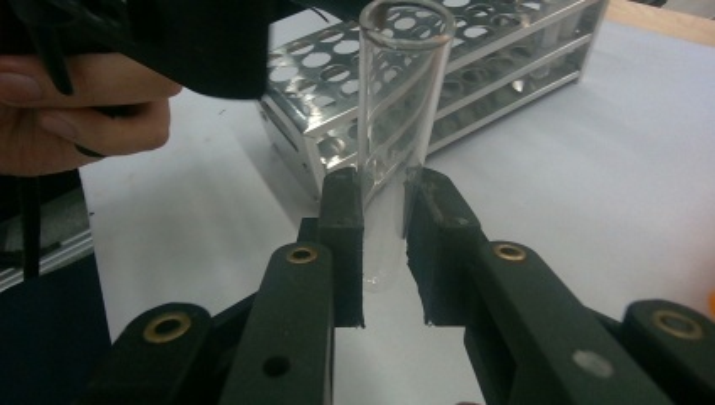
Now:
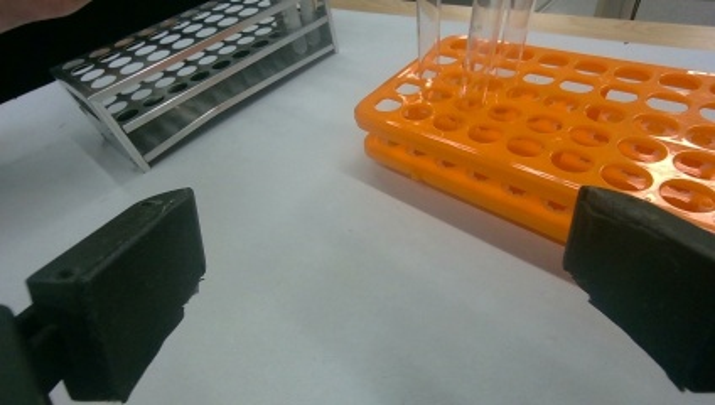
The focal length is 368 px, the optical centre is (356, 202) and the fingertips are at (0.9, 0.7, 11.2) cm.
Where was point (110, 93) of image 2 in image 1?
[326, 129]
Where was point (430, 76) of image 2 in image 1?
out of view
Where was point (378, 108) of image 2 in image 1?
out of view
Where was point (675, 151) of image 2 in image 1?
out of view
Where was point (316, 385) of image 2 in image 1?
out of view
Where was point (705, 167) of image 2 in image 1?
out of view
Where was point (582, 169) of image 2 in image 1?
out of view
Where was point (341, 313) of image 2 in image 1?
out of view
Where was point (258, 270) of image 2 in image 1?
out of view
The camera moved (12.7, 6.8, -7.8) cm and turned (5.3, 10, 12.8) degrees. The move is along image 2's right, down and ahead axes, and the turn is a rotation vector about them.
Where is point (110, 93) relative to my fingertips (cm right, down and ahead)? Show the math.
Same point in image 1: (326, 129)
Lens distortion: small
With the camera's turn undone = (326, 129) rotated by (-5.3, -10, -12.8) degrees = (249, 178)
Disparity in x = 249 - 110 = 139 px
Pixels from centre = 249 - 356 = -107 px
Depth = (focal length * move right - pixels from centre * move ahead) / disparity = (368 * 12.7 - (-107) * (-7.8)) / 139 = (4673.6 - 834.6) / 139 = 3839 / 139 = 27.6 cm
Right of the camera ≈ -18.7 cm
Down from the camera ≈ -8.2 cm
Offset = (right, down, depth) - fingertips = (-18.7, -8.2, 27.6) - (0.9, 0.7, 11.2) = (-19.6, -8.9, 16.4) cm
Between the fingers? no
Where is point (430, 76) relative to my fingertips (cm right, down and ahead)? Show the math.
Same point in image 1: out of view, so can't triangulate
Estimated depth ≈ 25.0 cm
Right of the camera = (x - centre x) * depth / focal length = (430 - 356) * 25.0 / 368 = 5.0 cm
Down from the camera = (y - centre y) * depth / focal length = (76 - 202) * 25.0 / 368 = -8.6 cm
Offset = (right, down, depth) - fingertips = (5.0, -8.6, 25.0) - (0.9, 0.7, 11.2) = (4.1, -9.3, 13.8) cm
Between the fingers? no
